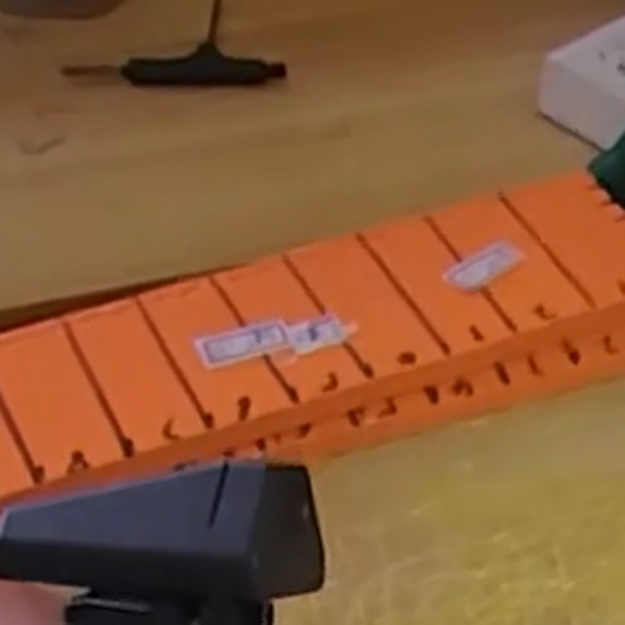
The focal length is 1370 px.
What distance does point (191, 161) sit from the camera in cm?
66.8

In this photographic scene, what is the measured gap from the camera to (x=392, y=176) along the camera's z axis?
2.135 ft

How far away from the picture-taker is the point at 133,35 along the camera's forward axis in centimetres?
76.5

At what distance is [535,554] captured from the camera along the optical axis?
18.80 inches

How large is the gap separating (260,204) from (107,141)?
88 millimetres

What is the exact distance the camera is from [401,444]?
51.1cm

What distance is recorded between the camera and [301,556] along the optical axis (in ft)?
0.96

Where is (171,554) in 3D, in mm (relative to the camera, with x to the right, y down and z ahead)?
(-30, 51, 289)

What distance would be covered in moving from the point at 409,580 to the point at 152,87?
341 millimetres

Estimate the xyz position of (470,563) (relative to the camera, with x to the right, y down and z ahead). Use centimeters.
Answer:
(5.5, 8.7, 46.9)

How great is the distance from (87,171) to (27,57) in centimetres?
9.2

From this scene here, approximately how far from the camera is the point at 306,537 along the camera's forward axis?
0.29m

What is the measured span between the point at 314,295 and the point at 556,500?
124 millimetres

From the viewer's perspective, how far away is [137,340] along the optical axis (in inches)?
20.64

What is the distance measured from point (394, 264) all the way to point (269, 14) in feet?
0.86

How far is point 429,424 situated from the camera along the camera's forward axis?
51.9cm

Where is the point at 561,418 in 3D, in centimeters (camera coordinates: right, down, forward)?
(9.6, 4.1, 52.6)
